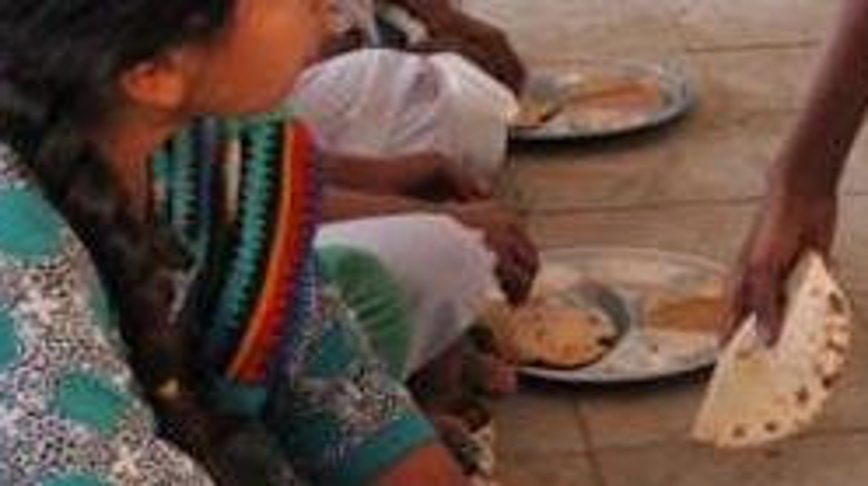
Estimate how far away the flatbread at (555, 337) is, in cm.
251.2
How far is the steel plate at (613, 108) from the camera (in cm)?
331.6
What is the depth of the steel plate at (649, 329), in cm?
264.6
